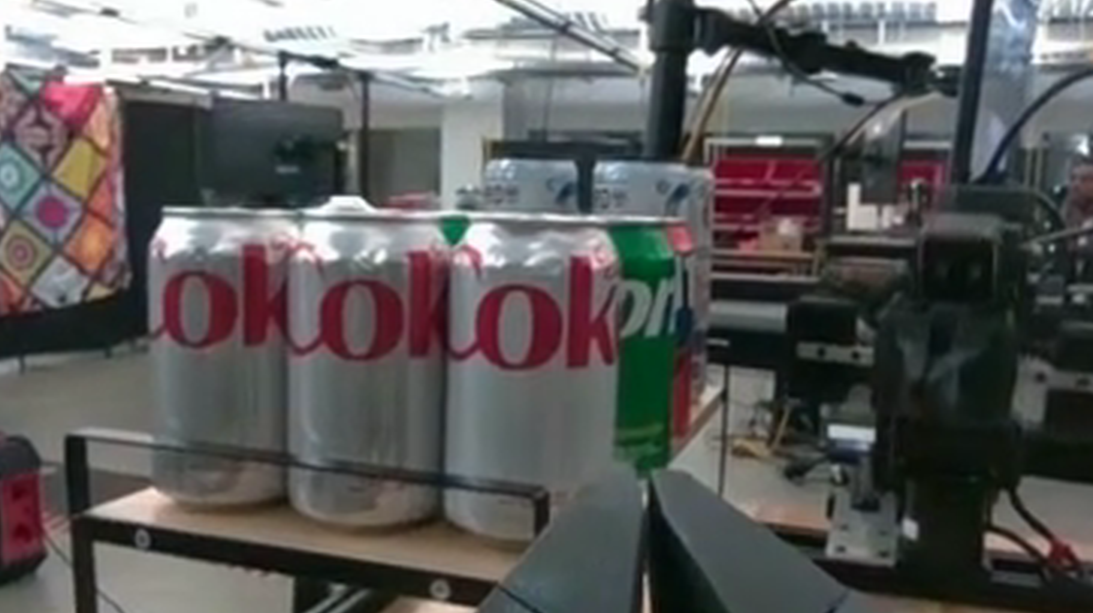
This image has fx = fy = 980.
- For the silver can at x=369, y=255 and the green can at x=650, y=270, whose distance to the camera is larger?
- the green can
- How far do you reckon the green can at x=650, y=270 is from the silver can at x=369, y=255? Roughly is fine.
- roughly 0.13 metres
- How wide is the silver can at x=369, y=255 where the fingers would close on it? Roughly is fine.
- roughly 0.06 metres
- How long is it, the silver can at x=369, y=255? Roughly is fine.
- roughly 0.12 metres
